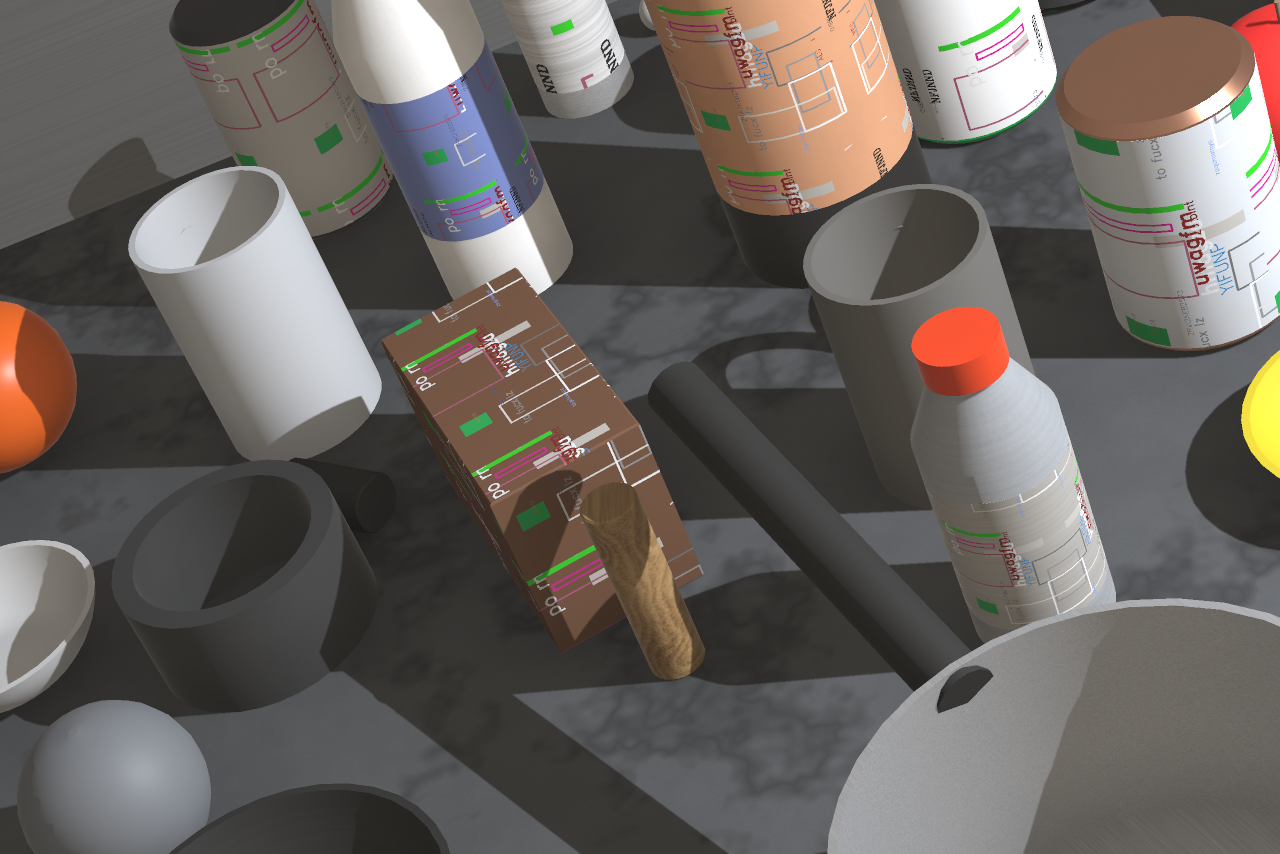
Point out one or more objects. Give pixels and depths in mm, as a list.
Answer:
- ball (113, 783): 1014 mm
- bottle (1002, 479): 945 mm

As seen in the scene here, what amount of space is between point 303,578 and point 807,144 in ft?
0.882

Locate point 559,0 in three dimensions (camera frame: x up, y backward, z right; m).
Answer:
(0.198, -1.323, -0.037)

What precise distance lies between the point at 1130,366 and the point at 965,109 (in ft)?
0.587

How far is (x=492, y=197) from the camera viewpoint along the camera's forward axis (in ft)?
4.035

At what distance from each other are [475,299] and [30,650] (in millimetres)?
241

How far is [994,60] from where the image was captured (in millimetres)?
1216

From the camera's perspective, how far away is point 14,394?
1.249 meters

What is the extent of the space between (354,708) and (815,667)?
7.33 inches

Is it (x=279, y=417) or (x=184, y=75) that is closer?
(x=279, y=417)

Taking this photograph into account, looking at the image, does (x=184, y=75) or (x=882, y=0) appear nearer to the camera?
(x=882, y=0)

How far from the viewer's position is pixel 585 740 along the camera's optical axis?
1041mm

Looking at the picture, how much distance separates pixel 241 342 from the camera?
1187mm

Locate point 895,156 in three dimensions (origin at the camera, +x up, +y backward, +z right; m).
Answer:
(0.112, -1.179, 0.106)

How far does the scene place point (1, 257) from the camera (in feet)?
4.728

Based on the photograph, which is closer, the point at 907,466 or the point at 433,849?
the point at 433,849

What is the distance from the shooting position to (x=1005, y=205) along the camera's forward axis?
47.34 inches

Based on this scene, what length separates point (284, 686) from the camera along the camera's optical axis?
3.639 ft
